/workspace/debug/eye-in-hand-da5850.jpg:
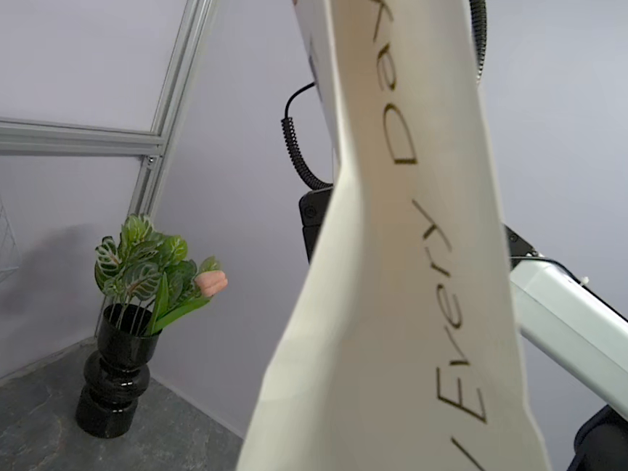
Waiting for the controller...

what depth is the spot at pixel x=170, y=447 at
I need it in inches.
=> 29.2
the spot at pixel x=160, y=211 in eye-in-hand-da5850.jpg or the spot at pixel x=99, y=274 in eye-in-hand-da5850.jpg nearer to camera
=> spot at pixel x=99, y=274 in eye-in-hand-da5850.jpg
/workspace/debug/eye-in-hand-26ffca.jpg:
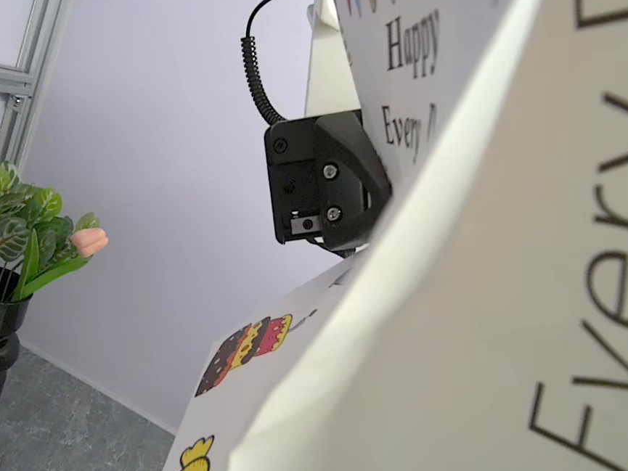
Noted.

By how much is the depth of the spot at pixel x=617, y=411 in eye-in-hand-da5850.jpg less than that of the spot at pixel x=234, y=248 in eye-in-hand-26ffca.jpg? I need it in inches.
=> 13.3
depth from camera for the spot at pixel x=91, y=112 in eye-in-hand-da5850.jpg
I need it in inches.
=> 27.6
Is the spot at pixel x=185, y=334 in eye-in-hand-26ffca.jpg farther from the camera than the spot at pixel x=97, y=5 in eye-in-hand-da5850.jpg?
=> yes
